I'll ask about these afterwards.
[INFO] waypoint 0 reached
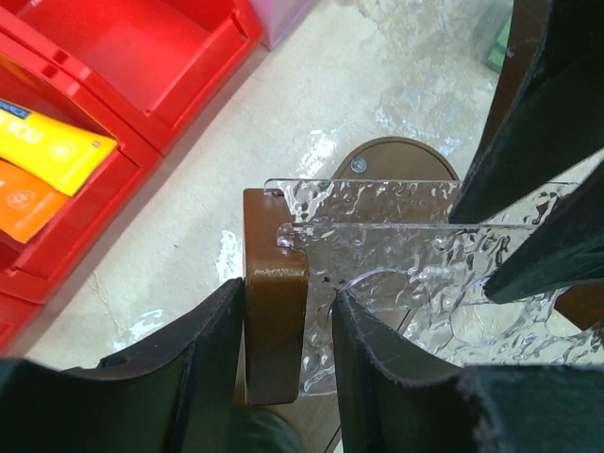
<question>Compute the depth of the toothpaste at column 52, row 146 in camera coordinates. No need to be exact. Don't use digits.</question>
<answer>twenty-three centimetres</answer>
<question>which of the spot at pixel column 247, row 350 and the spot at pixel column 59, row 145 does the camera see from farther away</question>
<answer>the spot at pixel column 59, row 145</answer>
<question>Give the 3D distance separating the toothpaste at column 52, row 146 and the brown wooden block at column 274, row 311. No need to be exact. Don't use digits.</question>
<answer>twenty-one centimetres</answer>
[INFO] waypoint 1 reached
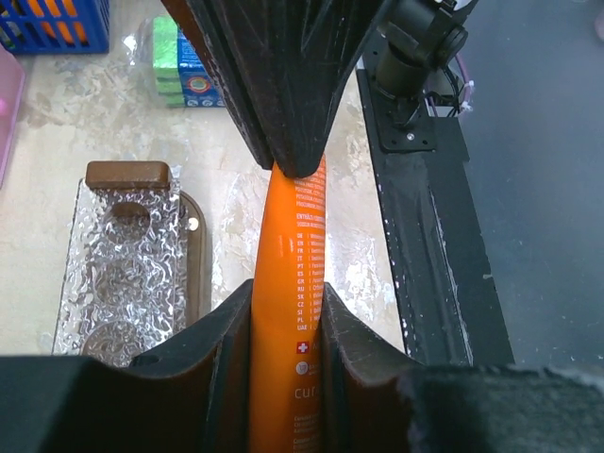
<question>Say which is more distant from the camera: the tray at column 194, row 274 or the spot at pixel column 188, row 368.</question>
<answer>the tray at column 194, row 274</answer>
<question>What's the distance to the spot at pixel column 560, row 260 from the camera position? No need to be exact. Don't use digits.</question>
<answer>forty-two centimetres</answer>
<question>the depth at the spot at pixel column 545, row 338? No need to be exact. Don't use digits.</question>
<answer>thirty-nine centimetres</answer>
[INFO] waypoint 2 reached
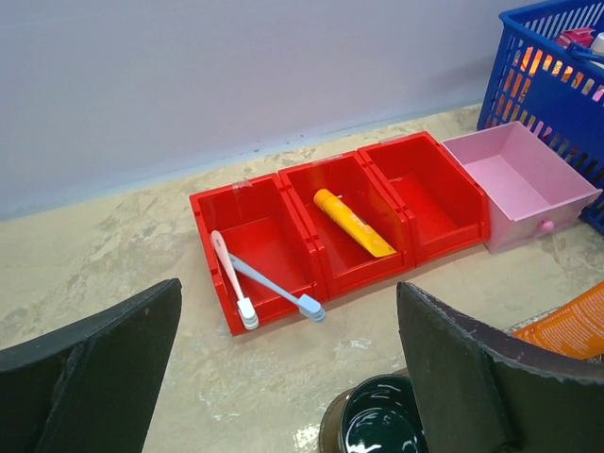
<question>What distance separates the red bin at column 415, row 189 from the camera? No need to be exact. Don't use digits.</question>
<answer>fifty-nine centimetres</answer>
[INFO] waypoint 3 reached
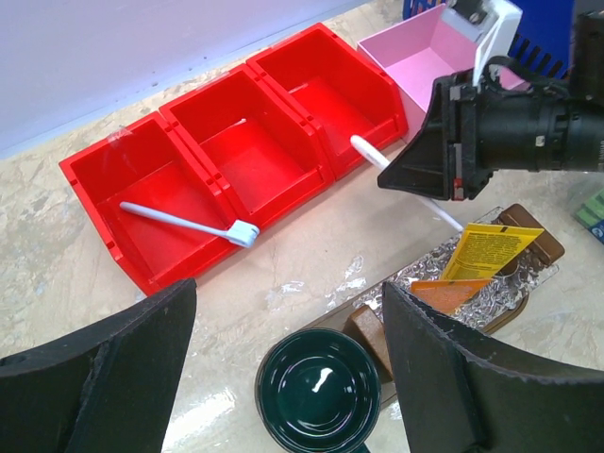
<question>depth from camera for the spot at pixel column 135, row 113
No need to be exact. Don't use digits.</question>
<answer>fifty-two centimetres</answer>
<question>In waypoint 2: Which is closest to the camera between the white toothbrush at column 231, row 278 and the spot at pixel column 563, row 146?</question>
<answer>the white toothbrush at column 231, row 278</answer>
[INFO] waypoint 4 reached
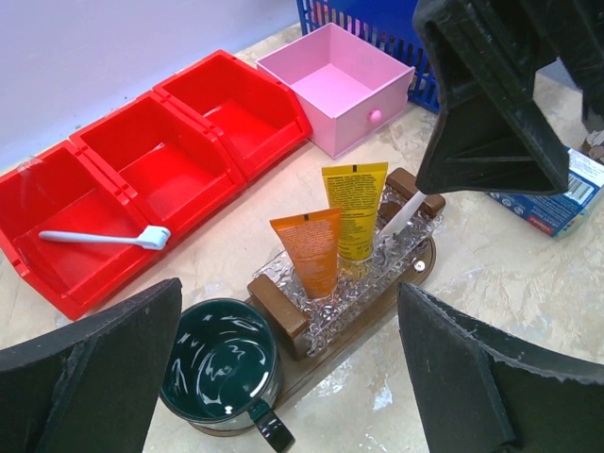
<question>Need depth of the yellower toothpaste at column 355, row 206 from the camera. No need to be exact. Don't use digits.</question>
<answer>twenty-eight centimetres</answer>
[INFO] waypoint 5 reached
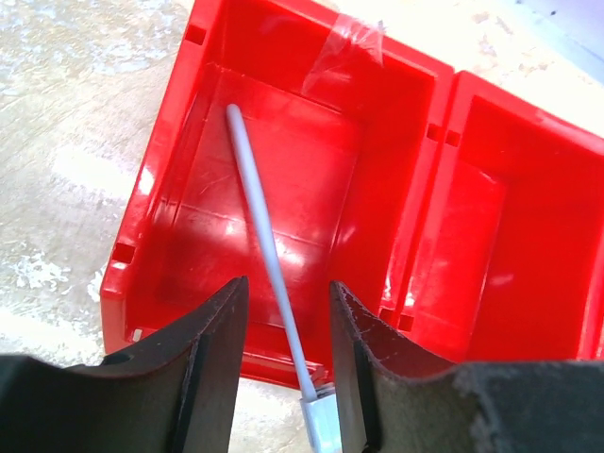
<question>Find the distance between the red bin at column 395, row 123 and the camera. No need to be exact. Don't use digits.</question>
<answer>nineteen centimetres</answer>
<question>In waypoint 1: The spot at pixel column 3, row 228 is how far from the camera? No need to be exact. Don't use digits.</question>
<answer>thirty-five centimetres</answer>
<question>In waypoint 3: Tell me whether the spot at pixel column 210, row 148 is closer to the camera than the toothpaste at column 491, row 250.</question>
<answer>no</answer>
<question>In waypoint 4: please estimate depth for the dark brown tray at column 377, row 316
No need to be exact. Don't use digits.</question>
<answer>thirty-seven centimetres</answer>
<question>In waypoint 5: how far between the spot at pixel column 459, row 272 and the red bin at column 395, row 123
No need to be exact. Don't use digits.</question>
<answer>twelve centimetres</answer>
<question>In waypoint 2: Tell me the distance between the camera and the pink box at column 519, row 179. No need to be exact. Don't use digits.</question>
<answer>sixty centimetres</answer>
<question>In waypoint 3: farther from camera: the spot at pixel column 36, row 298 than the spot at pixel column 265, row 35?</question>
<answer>no</answer>
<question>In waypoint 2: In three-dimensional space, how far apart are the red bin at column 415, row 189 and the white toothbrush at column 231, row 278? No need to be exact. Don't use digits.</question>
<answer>thirty-two centimetres</answer>
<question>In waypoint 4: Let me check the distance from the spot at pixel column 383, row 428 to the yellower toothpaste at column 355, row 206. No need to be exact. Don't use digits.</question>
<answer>twenty-one centimetres</answer>
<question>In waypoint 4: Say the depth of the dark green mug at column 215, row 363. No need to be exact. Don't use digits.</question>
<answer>thirty-two centimetres</answer>
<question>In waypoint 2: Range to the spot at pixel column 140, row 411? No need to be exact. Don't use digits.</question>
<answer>eleven centimetres</answer>
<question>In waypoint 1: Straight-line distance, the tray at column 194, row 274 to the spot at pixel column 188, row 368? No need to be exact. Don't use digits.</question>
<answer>twenty-eight centimetres</answer>
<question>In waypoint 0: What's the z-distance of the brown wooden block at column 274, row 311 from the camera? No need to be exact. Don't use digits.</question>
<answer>eleven centimetres</answer>
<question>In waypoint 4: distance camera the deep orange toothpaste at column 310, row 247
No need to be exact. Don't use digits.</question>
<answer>twenty-six centimetres</answer>
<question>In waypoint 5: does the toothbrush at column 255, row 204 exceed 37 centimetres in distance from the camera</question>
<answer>no</answer>
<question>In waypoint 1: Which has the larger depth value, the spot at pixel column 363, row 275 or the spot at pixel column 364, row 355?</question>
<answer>the spot at pixel column 363, row 275</answer>
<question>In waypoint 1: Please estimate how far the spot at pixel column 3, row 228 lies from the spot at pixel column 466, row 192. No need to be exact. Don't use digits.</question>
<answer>forty-nine centimetres</answer>
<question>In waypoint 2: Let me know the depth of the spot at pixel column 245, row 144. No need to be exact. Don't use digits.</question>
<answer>sixty-five centimetres</answer>
